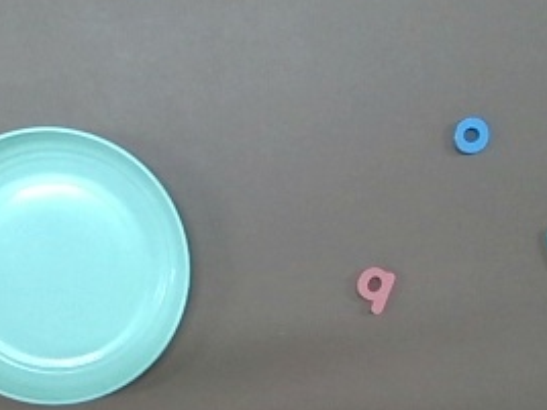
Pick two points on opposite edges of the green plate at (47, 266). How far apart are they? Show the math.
True size ≈ 19.8 cm
Edges: (50, 127), (50, 404)
Apparent size = 404 − 127 = 277 px
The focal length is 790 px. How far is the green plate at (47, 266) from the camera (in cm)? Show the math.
Distance = focal length × true size / apparent size = 790 × 19.8 / 277 = 56.5 cm
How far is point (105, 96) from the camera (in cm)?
56.6
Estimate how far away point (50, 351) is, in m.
0.587
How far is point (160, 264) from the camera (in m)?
0.572
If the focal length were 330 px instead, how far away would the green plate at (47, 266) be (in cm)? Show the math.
Distance = focal length × true size / apparent size = 330 × 19.8 / 277 = 23.6 cm
